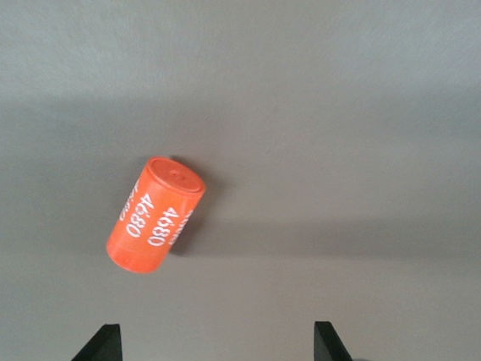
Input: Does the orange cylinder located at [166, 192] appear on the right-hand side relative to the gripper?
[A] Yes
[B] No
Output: B
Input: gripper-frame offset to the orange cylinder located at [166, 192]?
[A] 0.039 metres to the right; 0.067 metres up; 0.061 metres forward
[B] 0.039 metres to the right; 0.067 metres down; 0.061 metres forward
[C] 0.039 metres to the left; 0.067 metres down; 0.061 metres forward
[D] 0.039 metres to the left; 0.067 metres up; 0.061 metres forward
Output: D
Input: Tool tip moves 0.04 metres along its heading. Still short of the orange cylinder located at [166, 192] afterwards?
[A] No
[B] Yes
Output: B
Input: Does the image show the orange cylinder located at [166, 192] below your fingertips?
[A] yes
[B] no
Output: B
